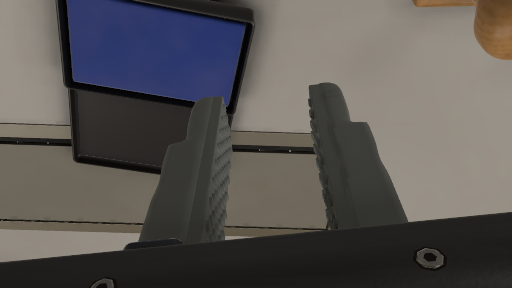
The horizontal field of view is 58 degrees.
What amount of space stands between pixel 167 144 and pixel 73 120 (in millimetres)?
67

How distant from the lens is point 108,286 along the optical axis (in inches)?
2.87

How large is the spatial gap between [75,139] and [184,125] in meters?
0.081

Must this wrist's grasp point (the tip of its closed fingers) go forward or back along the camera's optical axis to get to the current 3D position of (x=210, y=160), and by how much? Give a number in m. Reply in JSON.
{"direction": "back", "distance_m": 0.039}

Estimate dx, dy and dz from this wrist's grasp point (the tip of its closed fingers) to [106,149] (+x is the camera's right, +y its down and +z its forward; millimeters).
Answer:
(-116, 14, 183)

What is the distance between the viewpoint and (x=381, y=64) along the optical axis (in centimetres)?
29.9

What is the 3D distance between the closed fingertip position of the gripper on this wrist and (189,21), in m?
0.124

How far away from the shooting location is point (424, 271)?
0.067 meters

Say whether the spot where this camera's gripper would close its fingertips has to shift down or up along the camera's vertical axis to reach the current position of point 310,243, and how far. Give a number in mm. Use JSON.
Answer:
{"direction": "down", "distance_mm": 26}

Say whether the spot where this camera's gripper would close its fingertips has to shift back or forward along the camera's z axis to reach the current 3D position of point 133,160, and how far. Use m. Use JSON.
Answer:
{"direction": "forward", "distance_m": 0.190}

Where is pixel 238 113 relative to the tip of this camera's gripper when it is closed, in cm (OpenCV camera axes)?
(-1.7, -1.1, 16.5)

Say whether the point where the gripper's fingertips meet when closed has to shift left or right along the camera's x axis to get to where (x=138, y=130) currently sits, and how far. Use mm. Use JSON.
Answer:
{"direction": "left", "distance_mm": 89}

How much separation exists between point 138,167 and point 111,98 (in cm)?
6.3

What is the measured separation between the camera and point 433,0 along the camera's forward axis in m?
0.250

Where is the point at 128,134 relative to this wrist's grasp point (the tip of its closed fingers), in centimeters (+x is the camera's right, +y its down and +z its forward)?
(-9.7, 0.3, 17.3)

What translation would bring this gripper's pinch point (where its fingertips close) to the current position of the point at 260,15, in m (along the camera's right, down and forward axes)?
(-0.002, -0.066, 0.113)

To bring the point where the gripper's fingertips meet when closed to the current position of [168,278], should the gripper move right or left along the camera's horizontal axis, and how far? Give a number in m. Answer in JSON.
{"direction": "left", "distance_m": 0.018}

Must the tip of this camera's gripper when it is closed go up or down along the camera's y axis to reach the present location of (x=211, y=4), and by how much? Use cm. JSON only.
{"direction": "up", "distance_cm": 6.9}

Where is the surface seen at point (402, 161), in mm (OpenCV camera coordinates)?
(113, 14, 360)

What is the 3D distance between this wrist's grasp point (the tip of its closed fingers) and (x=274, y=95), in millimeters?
156
